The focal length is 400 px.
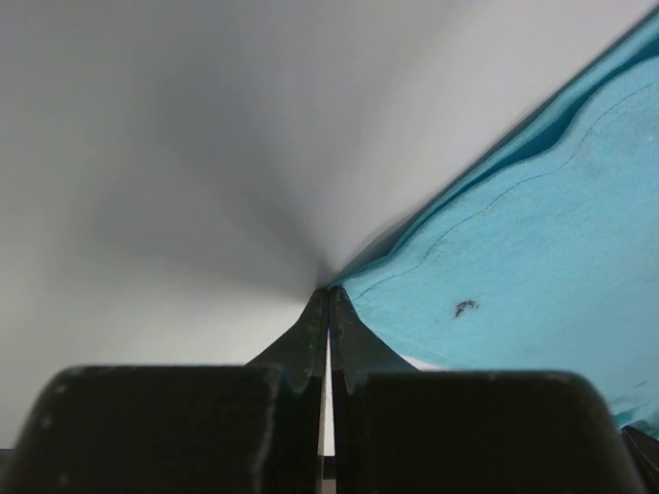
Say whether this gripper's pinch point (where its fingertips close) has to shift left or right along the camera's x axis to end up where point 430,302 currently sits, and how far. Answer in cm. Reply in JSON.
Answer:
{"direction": "right", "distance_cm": 4.6}

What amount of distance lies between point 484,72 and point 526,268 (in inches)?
3.97

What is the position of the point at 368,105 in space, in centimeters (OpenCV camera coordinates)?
(1.0, -3.6, 10.5)

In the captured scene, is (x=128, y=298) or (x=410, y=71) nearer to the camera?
(x=410, y=71)

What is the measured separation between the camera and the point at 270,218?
4.82 inches

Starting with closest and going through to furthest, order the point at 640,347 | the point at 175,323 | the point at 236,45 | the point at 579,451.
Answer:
the point at 579,451 → the point at 236,45 → the point at 175,323 → the point at 640,347

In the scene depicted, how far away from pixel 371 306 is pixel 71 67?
0.411ft

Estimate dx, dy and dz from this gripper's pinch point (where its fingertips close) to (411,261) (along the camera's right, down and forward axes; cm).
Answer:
(3.2, -1.1, 0.2)

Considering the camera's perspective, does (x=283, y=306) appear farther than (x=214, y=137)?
Yes

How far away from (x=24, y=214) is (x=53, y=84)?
3.7cm

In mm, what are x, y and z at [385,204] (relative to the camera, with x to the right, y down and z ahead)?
(18, -13, 130)

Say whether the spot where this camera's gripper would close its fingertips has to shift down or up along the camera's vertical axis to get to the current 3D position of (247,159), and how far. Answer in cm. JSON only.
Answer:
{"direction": "up", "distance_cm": 4.1}

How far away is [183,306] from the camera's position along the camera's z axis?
5.51 inches

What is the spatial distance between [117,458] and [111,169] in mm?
87

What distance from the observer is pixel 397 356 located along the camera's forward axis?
83 millimetres

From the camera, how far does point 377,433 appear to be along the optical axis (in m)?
0.031

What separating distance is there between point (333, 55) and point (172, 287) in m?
0.088

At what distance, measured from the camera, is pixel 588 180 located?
0.145 metres

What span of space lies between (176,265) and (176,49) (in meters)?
0.065

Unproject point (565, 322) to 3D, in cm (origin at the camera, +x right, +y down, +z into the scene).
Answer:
(13.5, 4.4, 22.7)

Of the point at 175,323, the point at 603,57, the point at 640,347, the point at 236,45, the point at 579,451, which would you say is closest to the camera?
the point at 579,451

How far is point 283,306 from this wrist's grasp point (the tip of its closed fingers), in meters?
0.017

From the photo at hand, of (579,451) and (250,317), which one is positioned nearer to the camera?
(579,451)

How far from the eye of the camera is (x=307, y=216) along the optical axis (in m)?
0.125

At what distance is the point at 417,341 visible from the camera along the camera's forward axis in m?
0.197

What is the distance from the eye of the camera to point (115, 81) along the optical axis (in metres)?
0.086

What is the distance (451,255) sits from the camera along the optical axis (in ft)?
0.506
